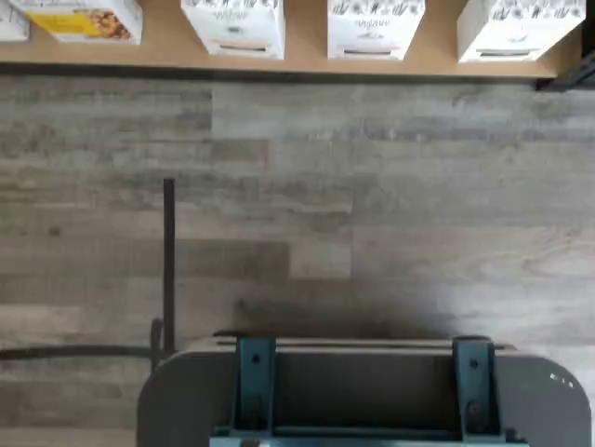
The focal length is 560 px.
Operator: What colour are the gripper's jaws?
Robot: The gripper's jaws are dark teal.
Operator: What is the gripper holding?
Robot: Nothing.
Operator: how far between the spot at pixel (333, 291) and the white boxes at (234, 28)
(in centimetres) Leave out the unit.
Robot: 44.4
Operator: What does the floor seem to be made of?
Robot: The floor seems to be made of wood or wood-look planks.
